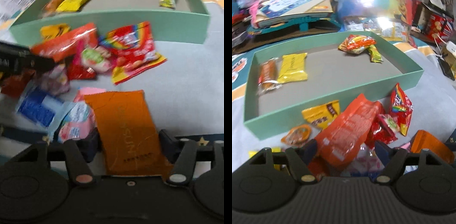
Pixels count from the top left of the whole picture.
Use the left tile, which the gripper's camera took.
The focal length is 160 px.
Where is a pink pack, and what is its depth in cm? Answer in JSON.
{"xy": [77, 123], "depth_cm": 17.0}
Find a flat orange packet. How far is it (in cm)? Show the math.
Position in the image: (128, 123)
Edges: (101, 142), (155, 126)
Apparent span = √((155 − 101)² + (142 − 126)²) = 56 px
Actual span ≈ 5.0 cm
Distance = focal length × actual span ÷ apparent span = 160 × 5.0 ÷ 56 = 14.3 cm
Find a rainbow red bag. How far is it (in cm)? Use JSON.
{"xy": [132, 50], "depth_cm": 20.3}
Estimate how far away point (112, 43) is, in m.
0.20
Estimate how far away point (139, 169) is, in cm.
11.9
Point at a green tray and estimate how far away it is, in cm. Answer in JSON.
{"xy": [113, 22], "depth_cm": 23.0}
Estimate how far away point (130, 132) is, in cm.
13.6
